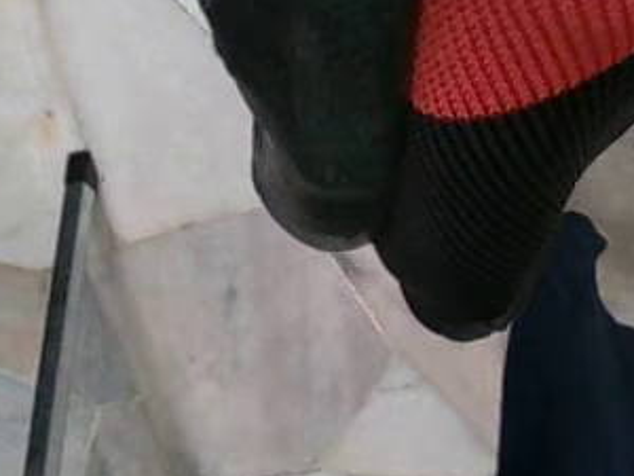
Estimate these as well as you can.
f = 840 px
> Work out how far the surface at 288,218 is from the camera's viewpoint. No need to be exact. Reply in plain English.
The surface at 288,218 sits about 4 inches away.
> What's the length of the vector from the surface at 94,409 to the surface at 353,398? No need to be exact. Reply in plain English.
Estimated: 11 inches.
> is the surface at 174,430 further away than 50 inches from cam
no
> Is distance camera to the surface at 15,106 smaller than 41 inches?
yes
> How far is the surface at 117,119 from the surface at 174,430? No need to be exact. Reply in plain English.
Roughly 13 inches.
